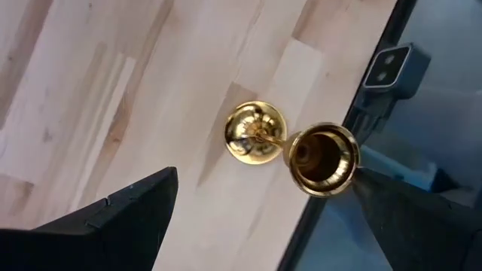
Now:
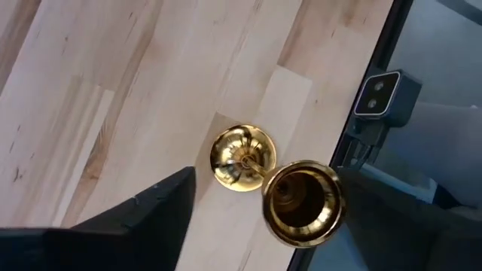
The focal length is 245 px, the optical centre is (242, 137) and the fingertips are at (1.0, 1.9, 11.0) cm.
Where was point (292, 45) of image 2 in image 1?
[307, 18]
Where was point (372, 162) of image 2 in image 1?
[378, 135]
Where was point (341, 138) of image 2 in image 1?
[350, 111]
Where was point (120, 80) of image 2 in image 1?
[141, 48]
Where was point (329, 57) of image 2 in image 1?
[342, 30]
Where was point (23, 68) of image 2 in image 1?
[51, 32]
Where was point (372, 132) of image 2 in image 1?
[379, 104]
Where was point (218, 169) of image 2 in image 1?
[232, 143]
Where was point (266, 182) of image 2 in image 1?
[289, 144]
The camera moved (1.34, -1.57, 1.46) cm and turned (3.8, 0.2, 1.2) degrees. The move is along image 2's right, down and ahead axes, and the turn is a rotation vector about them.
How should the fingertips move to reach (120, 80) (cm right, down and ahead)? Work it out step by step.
Same point in image 1: (141, 48)
Lens distortion: small
Corrected for the turn = (141, 48) rotated by (-3.8, -0.2, -1.2) degrees = (141, 68)
Disparity in x = 141 - 120 = 21 px
Pixels from centre = 141 - 242 = -101 px
Depth = (focal length * move right - pixels from centre * move ahead) / disparity = (245 * 1.34 - (-101) * 1.46) / 21 = (328.3 - (-147.46)) / 21 = 475.76 / 21 = 22.7 cm
Right of the camera: about -11.5 cm
Down from the camera: about -5.3 cm
Offset = (right, down, depth) - fingertips = (-11.5, -5.3, 22.7) - (1.0, 1.9, 11.0) = (-12.5, -7.2, 11.7) cm
Between the fingers? no
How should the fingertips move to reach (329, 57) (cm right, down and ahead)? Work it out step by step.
Same point in image 1: (342, 30)
Lens distortion: small
Corrected for the turn = (342, 30) rotated by (-3.8, -0.2, -1.2) degrees = (336, 47)
Disparity in y = 47 - 57 = -10 px
Pixels from centre = 47 - 137 = -90 px
Depth = (focal length * move down - pixels from centre * move ahead) / disparity = (245 * (-1.57) - (-90) * 1.46) / (-10) = (-384.65 - (-131.4)) / (-10) = -253.25 / (-10) = 25.3 cm
Right of the camera = (x - centre x) * depth / focal length = (329 - 242) * 25.3 / 245 = 9.0 cm
Down from the camera = (y - centre y) * depth / focal length = (57 - 137) * 25.3 / 245 = -8.3 cm
Offset = (right, down, depth) - fingertips = (9.0, -8.3, 25.3) - (1.0, 1.9, 11.0) = (8.0, -10.2, 14.3) cm
Between the fingers? no
